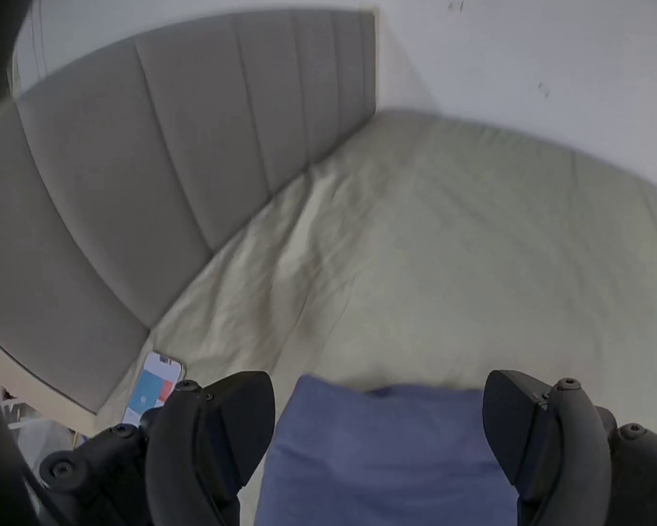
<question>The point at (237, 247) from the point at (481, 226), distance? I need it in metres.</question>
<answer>0.430 m.</answer>
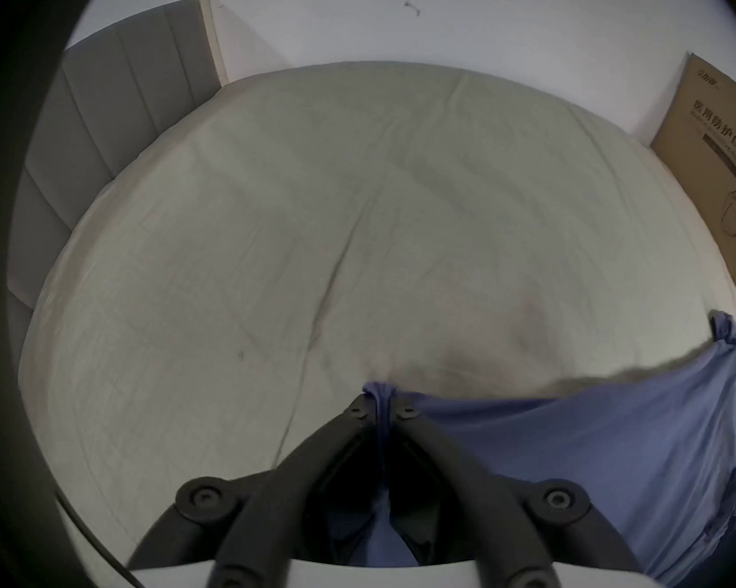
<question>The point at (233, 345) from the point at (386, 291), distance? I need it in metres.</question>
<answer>0.093 m.</answer>
